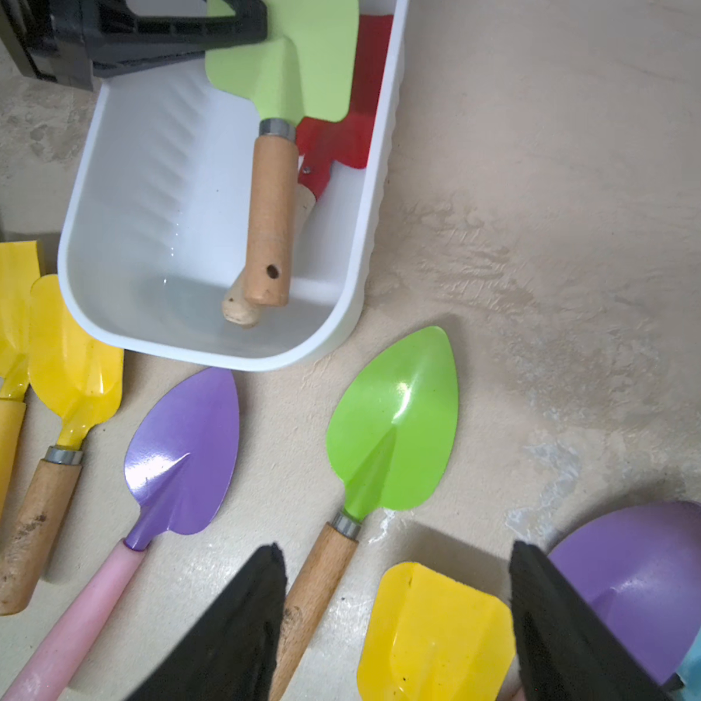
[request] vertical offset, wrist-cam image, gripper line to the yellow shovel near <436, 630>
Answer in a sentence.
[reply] In the gripper frame, the vertical correction needed to align with the yellow shovel near <436, 630> is 13.7 cm down.
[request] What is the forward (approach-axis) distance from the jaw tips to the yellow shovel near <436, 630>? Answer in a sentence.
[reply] The remaining forward travel before the fingers are even with the yellow shovel near <436, 630> is 6.6 cm.
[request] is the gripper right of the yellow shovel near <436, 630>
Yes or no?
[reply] no
